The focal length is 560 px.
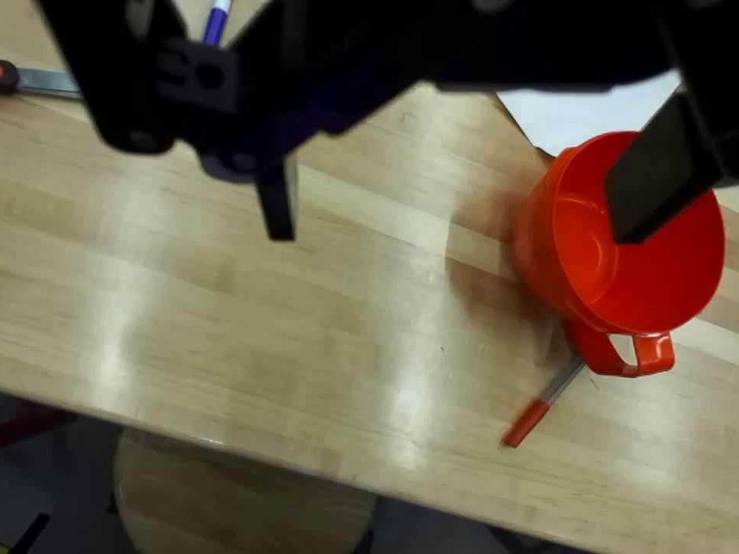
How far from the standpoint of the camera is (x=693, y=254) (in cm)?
35.9

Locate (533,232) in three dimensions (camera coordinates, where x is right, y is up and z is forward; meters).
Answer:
(0.096, 0.026, 0.342)

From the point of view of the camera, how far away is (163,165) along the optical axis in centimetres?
32.6

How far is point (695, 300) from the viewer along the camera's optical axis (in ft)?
1.137

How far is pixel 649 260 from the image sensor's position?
1.231ft

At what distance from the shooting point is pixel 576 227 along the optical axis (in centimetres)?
38.7

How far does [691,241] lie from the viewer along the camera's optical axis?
14.26 inches

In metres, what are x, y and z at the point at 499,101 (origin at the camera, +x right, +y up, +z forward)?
(0.088, 0.120, 0.395)

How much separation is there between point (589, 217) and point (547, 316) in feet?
0.236

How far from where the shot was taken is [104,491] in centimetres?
106.6

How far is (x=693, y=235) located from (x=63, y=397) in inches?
15.03

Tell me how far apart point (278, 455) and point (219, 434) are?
0.037 metres

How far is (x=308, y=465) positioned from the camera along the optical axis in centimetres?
33.2

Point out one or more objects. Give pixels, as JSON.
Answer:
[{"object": "pen", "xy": [543, 405]}]
